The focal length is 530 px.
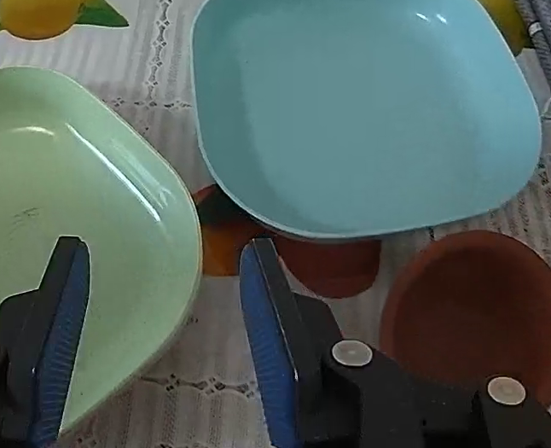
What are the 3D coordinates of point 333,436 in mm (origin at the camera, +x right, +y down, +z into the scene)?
(10, 32, 75)

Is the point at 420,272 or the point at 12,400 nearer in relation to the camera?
the point at 12,400

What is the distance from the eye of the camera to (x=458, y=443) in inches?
3.06

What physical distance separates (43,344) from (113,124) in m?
0.120

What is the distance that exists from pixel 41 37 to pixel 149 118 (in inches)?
3.27

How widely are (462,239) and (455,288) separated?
0.017m

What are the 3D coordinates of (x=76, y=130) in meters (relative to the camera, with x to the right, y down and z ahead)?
(-0.079, -0.037, 0.197)

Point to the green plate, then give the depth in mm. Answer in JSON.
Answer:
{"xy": [2, 222], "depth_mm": 190}

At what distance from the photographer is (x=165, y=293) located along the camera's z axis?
17.1 cm

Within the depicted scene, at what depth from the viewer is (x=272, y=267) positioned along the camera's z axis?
4.21 inches

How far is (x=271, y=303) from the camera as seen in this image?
9.8 centimetres

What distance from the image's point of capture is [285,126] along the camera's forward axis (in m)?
0.224

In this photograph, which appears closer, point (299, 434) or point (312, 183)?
point (299, 434)

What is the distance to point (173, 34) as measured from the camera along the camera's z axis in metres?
0.247

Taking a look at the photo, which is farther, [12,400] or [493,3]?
[493,3]

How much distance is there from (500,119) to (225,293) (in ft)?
0.443

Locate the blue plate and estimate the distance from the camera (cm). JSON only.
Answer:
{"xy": [360, 102], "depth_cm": 23.0}

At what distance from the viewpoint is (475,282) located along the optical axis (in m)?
0.175

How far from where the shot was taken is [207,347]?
185 mm
